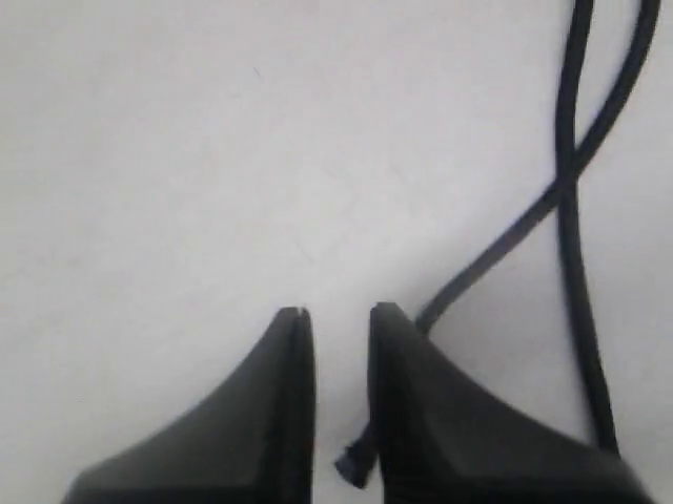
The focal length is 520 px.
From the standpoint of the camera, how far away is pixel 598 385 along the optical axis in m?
0.18

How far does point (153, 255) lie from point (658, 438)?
8.26 inches

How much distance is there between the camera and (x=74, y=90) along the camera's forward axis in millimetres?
246

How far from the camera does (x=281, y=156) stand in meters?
0.22

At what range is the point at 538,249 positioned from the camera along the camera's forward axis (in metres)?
0.19

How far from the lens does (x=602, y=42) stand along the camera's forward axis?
0.616 feet

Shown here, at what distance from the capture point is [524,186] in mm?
195

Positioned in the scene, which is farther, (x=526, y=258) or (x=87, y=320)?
(x=87, y=320)

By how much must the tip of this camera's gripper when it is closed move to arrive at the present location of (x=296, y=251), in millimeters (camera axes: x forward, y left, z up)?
(97, 18, 22)

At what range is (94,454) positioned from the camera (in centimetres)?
23.5

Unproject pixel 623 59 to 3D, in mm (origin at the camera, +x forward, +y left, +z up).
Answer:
(186, -103, 60)

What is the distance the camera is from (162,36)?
0.767 ft

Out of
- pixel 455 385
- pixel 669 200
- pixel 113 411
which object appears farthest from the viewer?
pixel 113 411

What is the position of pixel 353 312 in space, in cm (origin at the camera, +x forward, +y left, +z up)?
(21.0, -0.8, -3.4)

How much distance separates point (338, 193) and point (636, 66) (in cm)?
11.6

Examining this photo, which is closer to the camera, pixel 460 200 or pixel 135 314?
pixel 460 200

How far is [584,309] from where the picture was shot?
7.34 inches

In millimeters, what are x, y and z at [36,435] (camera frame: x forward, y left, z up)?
(244, 139, -97)

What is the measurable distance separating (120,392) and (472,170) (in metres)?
0.18

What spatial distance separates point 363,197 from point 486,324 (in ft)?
0.23

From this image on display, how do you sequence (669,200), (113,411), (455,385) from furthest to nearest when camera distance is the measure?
(113,411) > (669,200) > (455,385)

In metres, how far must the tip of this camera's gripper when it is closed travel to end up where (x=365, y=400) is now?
0.10

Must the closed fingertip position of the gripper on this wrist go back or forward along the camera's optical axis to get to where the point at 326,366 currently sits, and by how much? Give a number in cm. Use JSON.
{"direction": "forward", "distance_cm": 9.2}

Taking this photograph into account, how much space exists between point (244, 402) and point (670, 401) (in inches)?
6.72

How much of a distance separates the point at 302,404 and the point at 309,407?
0.054 feet

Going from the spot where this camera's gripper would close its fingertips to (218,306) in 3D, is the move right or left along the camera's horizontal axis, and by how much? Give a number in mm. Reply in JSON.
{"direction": "left", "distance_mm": 52}
